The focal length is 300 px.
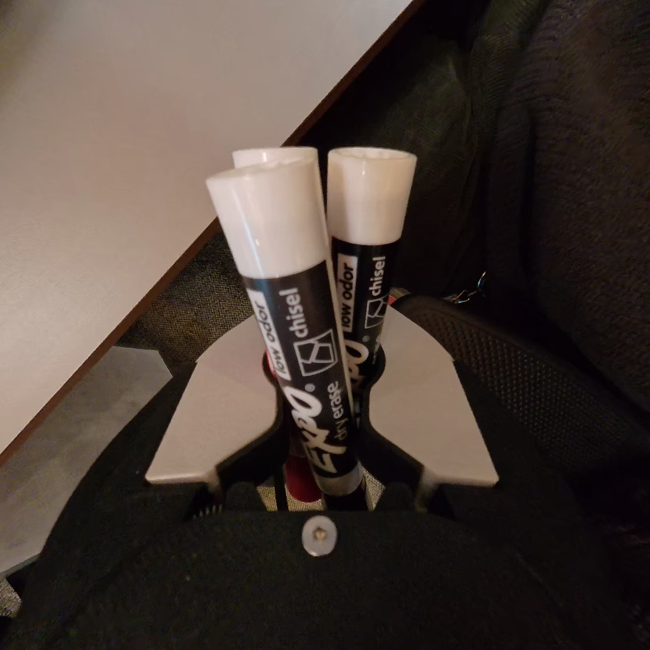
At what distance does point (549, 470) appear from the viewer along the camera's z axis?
0.209 feet

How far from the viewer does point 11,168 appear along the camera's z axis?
0.123 metres

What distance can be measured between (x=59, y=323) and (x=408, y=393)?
158mm

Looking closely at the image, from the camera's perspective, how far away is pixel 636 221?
15.1 centimetres

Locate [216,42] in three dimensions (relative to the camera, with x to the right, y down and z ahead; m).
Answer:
(-0.046, -0.119, 0.130)

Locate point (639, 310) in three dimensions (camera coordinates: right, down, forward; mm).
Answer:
(158, -7, 151)

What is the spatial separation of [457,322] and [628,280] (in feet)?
0.314

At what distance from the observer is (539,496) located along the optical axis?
59 millimetres

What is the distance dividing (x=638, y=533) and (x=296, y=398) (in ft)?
0.700

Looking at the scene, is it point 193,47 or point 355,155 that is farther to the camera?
point 193,47

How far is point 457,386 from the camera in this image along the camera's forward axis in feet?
0.277

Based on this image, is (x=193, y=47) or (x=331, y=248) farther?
(x=193, y=47)

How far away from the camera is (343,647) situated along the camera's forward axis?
0.038m

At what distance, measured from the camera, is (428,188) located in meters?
0.241

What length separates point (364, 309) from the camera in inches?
2.98

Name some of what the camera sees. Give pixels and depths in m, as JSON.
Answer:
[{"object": "white table", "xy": [122, 128], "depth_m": 0.129}, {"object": "red cap", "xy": [300, 472], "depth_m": 0.106}]

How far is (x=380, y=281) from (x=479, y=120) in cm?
23.6

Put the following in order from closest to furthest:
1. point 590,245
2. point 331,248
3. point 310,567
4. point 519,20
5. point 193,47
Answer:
1. point 310,567
2. point 331,248
3. point 193,47
4. point 590,245
5. point 519,20
